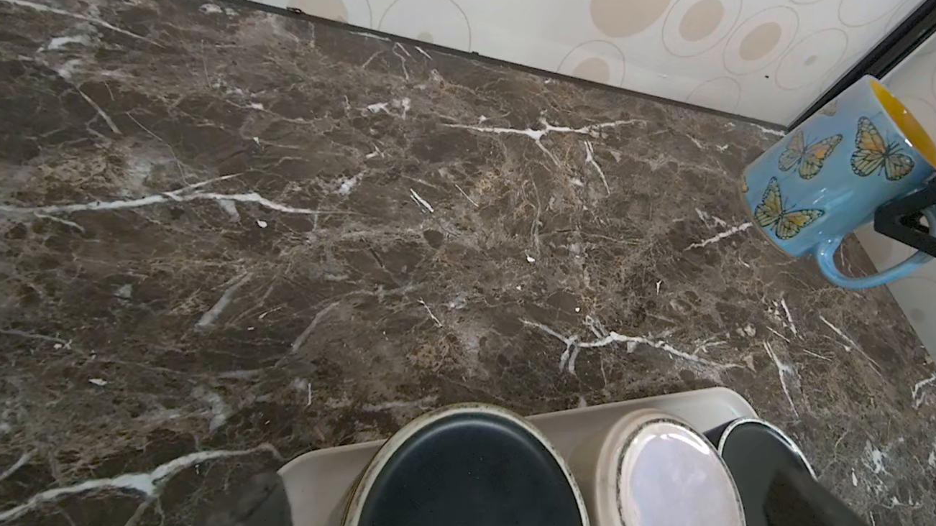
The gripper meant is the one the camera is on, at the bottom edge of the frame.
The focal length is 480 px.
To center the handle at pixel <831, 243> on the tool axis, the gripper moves 0.235 m to the right and 0.087 m down.
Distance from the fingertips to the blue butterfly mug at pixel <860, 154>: 0.336 m.
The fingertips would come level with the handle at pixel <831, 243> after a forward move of 0.261 m.
